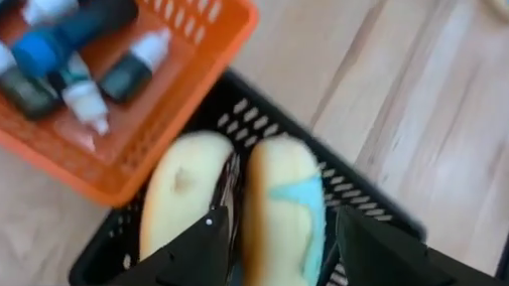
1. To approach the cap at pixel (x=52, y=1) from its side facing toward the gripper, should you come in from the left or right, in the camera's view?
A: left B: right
B
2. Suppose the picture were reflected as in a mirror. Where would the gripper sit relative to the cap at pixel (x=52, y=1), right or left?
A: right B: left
B
